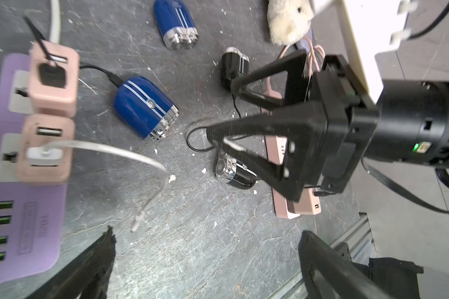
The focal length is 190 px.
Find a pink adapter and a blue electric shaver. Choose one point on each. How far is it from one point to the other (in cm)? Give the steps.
Pink adapter: at (53, 78), depth: about 11.7 cm
Blue electric shaver: at (144, 106), depth: about 20.7 cm
Gap across the image: about 2.7 cm
Depth gap = 20.7 - 11.7 = 9.0 cm
Total distance = sqrt(gap across the image^2 + depth gap^2) = sqrt(2.7^2 + 9.0^2) = 9.4 cm
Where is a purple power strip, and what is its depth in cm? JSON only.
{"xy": [12, 210], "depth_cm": 13.4}
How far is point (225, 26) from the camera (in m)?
0.378
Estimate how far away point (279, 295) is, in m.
0.311
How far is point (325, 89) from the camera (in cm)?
11.8
